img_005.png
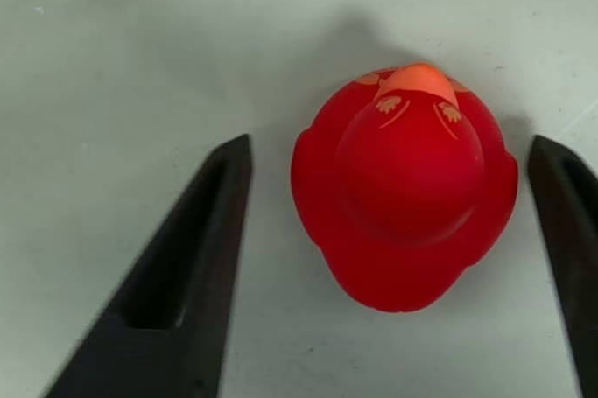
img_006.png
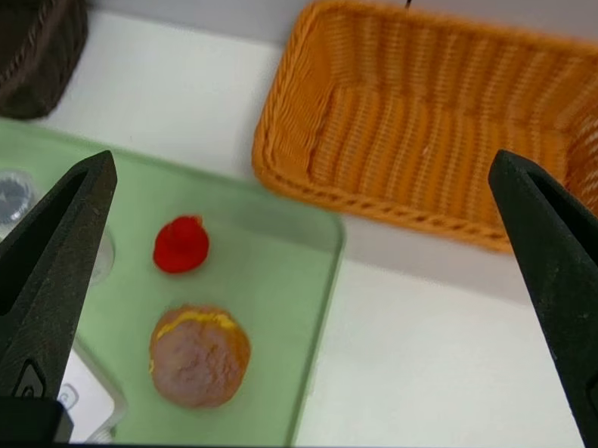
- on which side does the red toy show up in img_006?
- left
